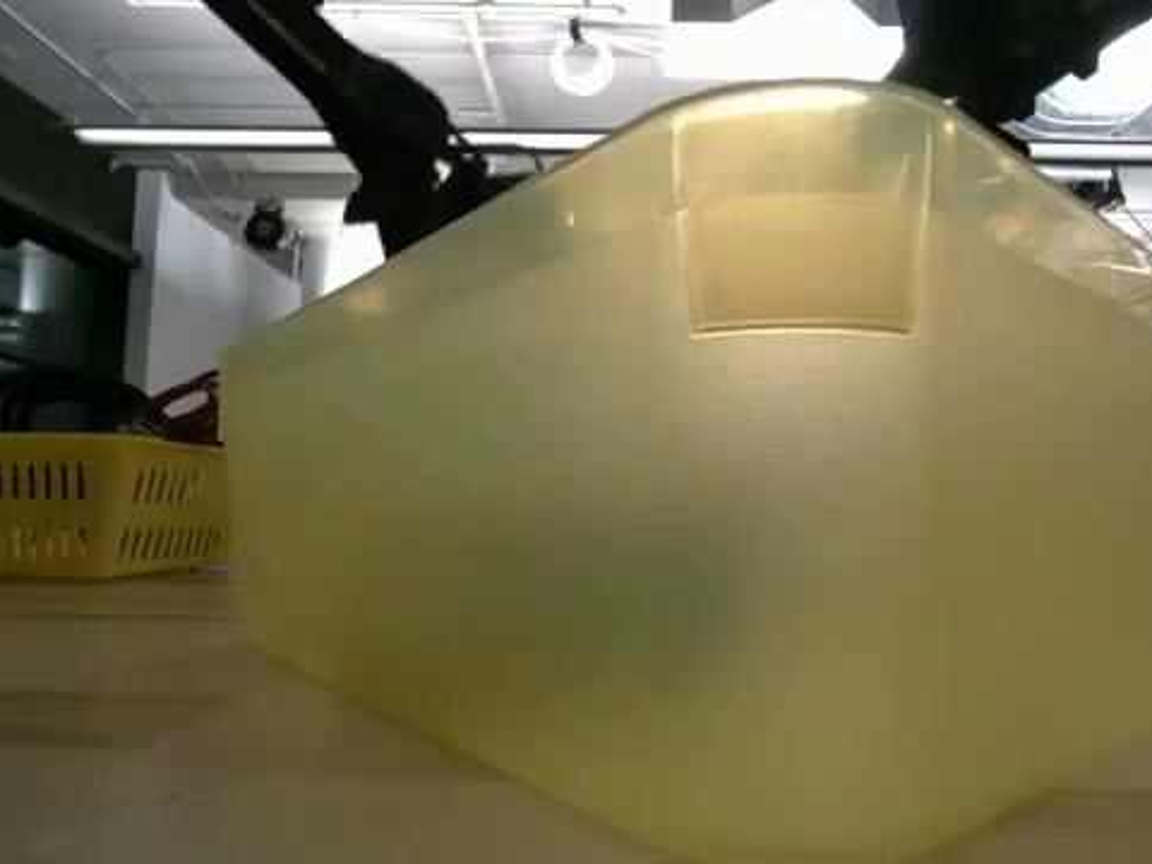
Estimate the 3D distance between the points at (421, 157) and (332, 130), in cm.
7.1
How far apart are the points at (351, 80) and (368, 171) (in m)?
0.06
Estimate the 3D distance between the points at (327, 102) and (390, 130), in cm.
4.8
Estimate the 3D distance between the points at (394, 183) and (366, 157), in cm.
2.5
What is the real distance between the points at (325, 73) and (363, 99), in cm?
3.1
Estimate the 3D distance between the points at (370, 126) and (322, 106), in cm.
4.7
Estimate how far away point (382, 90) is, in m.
0.51
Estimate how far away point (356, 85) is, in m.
0.51
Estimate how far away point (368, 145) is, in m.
0.52
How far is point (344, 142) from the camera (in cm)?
54.1
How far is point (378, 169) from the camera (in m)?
0.54
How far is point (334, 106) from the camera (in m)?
0.51
